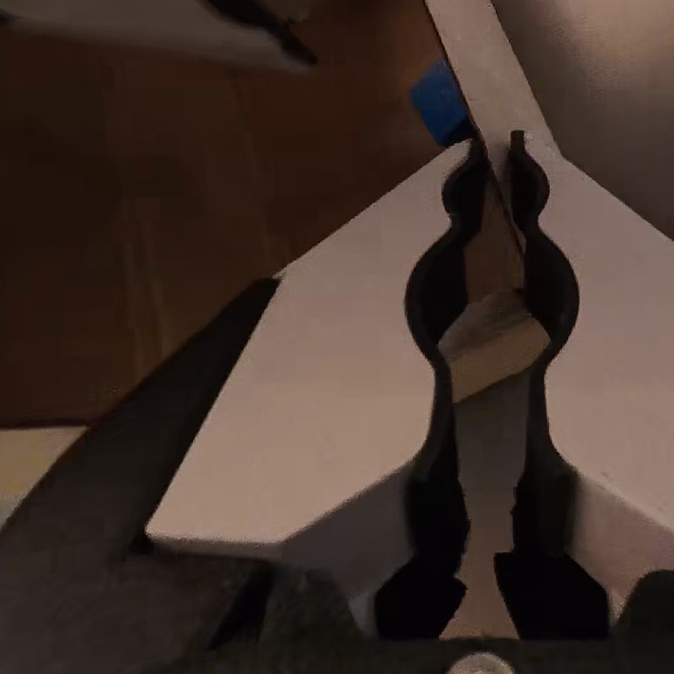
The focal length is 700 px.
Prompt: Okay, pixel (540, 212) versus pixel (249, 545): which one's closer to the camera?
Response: pixel (249, 545)

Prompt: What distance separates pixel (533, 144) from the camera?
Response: 0.12 m

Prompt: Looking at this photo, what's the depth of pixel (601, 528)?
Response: 0.07 m

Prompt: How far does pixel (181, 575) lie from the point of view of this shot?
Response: 0.07 m

